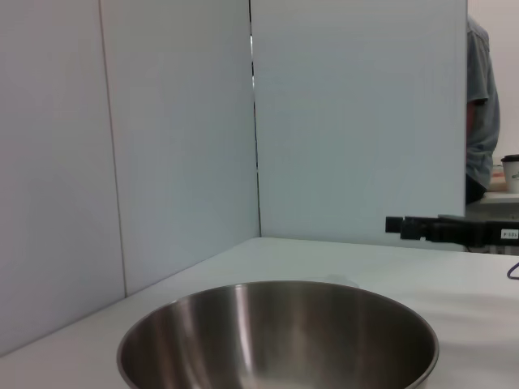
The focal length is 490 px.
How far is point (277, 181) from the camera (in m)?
1.029
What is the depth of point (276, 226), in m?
1.043
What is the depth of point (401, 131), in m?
0.892
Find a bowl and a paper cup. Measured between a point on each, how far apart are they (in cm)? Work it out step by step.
Bowl: pixel (276, 337), depth ≈ 44.3 cm
Paper cup: pixel (511, 172), depth ≈ 159.6 cm
Offset across the image ≈ 82.8 cm
Depth offset = 159.6 − 44.3 = 115.3 cm
Total distance = √(offset across the image² + depth offset²) = √(82.8² + 115.3²) = 142.0 cm
